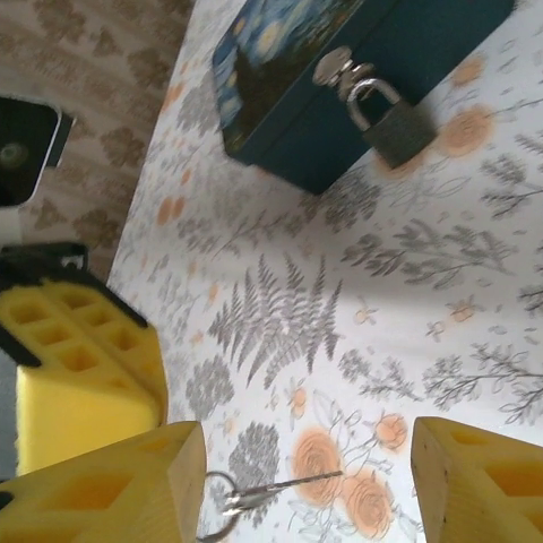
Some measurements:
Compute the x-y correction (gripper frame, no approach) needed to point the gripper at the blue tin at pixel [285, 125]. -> 0.010 m left, then 0.040 m up.
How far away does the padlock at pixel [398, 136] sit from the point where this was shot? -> 0.247 m.
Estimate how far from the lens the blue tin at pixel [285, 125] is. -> 0.258 m.
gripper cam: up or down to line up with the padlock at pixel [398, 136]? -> Up.
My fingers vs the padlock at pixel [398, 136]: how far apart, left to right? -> 0.054 m right.
